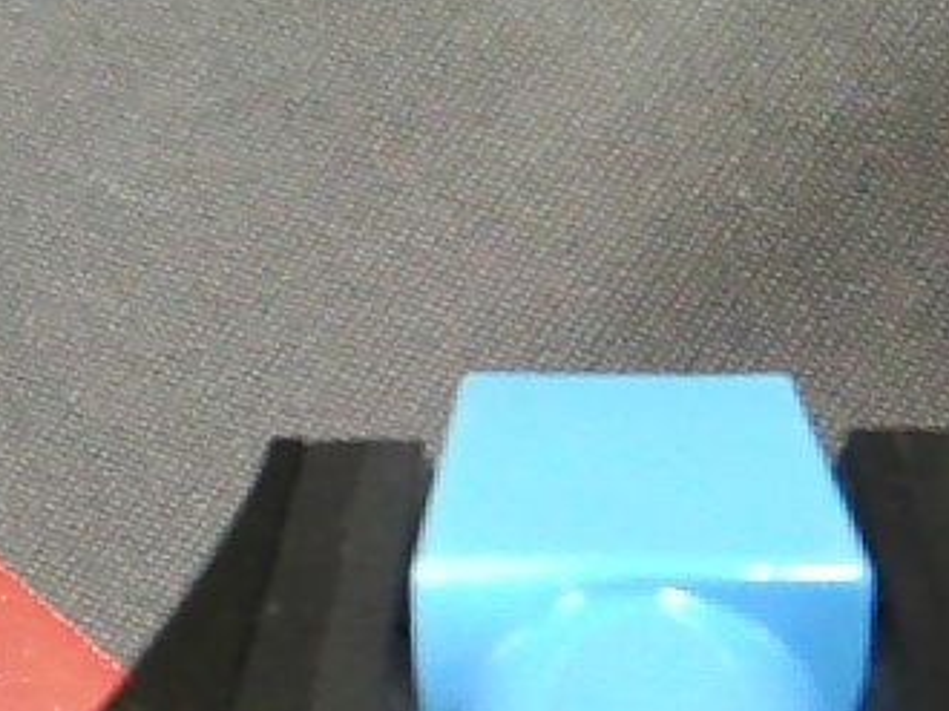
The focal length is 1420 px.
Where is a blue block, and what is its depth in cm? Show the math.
Pixel: (645, 580)
Endpoints: (415, 634), (867, 634)
Span in pixels = 867 - 415 = 452 px
Actual span ≈ 2.8 cm
Distance = focal length · actual span / span in pixels = 1420 · 2.8 / 452 = 8.8 cm
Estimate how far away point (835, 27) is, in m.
0.28
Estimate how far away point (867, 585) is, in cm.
9.0
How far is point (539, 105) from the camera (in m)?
0.29
